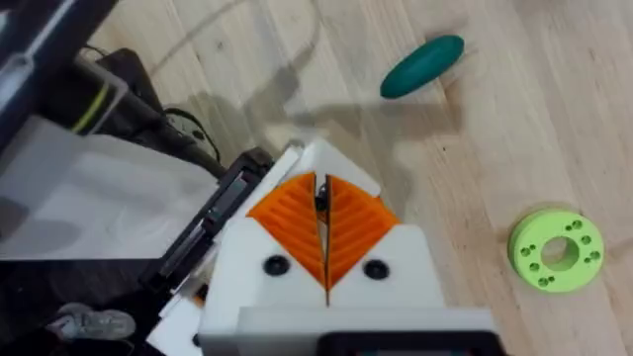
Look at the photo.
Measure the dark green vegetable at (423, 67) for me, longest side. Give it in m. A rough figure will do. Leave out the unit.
0.09

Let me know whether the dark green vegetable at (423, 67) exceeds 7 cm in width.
No.

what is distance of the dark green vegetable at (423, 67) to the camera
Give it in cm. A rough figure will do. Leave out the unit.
35

